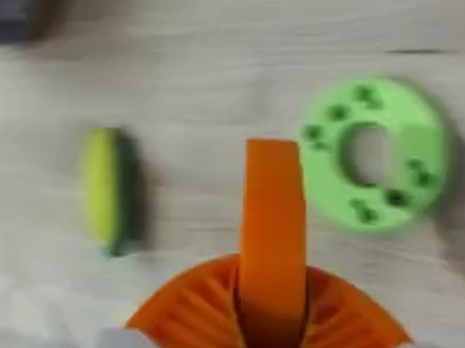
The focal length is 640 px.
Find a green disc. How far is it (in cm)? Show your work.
Pixel: (380, 104)
Opposite edges: (374, 79), (374, 231)
Apparent span = 231 - 79 = 152 px
Actual span ≈ 8.5 cm
Depth = focal length * actual span / apparent span = 640 * 8.5 / 152 = 35.8 cm
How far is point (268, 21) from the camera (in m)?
0.401
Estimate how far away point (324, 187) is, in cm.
37.5
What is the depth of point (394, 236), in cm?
37.9
